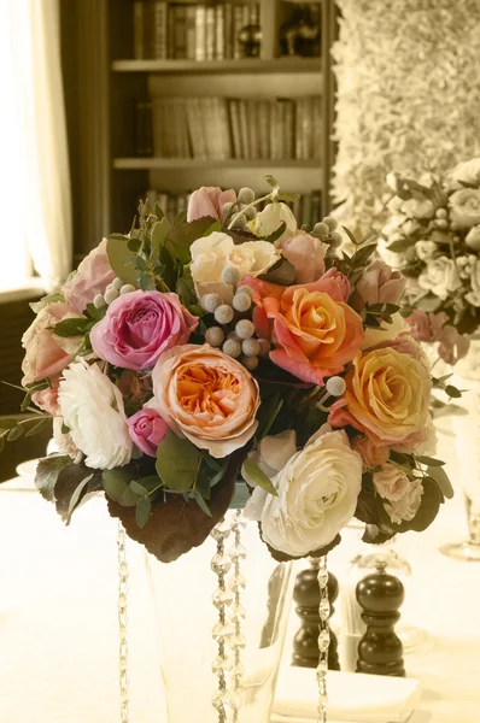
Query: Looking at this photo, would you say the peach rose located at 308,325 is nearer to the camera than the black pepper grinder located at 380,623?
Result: yes
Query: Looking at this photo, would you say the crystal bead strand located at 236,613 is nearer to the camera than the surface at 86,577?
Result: yes
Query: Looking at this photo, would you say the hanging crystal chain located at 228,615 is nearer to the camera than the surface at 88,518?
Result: yes
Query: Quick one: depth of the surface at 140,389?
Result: About 142 cm from the camera.
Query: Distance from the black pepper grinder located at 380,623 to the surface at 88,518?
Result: Roughly 71 cm in a straight line.
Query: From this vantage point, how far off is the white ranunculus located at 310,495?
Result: The depth is 138 cm.
